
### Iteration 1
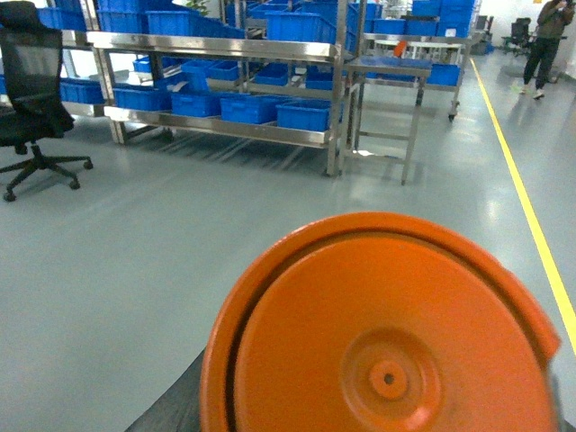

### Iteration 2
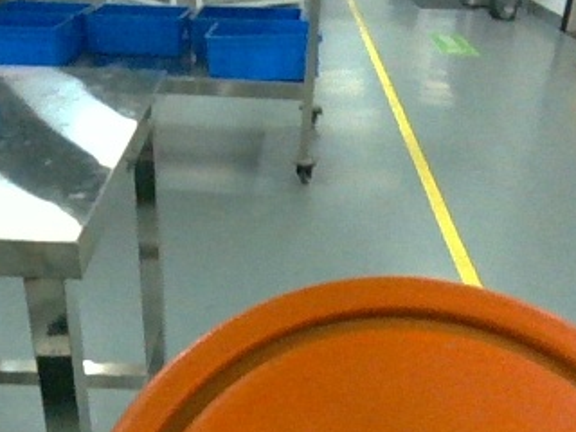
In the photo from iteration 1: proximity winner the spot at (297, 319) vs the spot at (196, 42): spot at (297, 319)
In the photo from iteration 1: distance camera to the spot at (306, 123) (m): 2.43
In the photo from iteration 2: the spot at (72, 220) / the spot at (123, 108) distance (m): 0.36
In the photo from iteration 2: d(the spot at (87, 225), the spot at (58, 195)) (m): 0.08
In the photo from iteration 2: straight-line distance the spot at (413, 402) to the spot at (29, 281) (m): 0.61
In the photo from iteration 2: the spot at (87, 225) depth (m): 0.65
